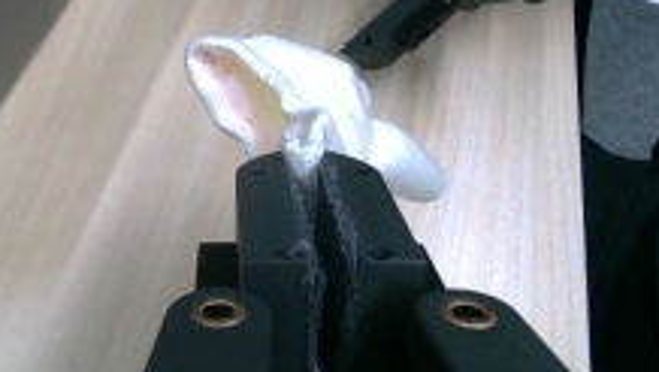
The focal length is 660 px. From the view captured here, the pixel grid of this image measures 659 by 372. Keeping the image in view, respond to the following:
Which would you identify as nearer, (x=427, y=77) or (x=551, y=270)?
(x=551, y=270)

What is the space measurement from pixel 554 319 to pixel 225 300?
18.0 cm

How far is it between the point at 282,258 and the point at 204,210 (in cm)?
14.4

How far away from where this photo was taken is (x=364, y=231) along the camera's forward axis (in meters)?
0.085

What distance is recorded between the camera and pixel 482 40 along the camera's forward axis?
0.943ft

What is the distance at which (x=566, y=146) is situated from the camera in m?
0.268

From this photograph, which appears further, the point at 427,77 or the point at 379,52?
the point at 427,77

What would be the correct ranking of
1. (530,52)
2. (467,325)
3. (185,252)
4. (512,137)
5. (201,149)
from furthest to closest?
(530,52), (512,137), (201,149), (185,252), (467,325)

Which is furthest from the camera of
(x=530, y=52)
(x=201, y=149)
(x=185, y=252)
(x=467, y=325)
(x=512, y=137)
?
(x=530, y=52)

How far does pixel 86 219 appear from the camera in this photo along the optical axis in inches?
8.14

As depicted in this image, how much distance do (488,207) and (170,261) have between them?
0.378 ft

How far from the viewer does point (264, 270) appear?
7.8 cm

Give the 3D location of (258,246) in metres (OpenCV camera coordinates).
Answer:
(-0.009, 0.007, 0.081)

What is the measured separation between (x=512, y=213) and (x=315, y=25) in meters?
0.107

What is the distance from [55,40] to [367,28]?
0.386 ft

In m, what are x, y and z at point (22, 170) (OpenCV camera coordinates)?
(-0.103, -0.005, 0.209)

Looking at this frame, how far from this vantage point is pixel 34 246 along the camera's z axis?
19.9 centimetres

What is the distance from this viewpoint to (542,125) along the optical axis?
270 mm

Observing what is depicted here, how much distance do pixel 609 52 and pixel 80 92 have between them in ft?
4.192

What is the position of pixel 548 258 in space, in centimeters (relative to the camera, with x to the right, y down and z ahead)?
(7.5, 2.5, 24.0)

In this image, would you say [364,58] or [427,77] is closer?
[364,58]

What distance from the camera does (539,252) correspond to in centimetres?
24.1

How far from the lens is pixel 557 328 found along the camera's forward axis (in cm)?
22.7
